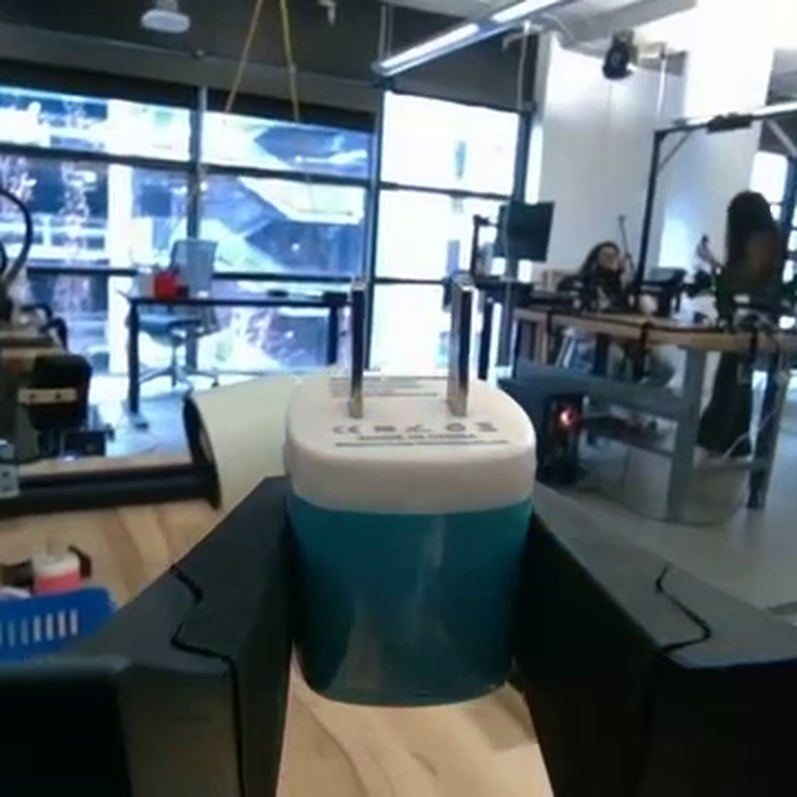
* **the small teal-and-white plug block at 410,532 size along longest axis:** 4.3 centimeters
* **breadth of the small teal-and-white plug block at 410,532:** 2.9 centimeters
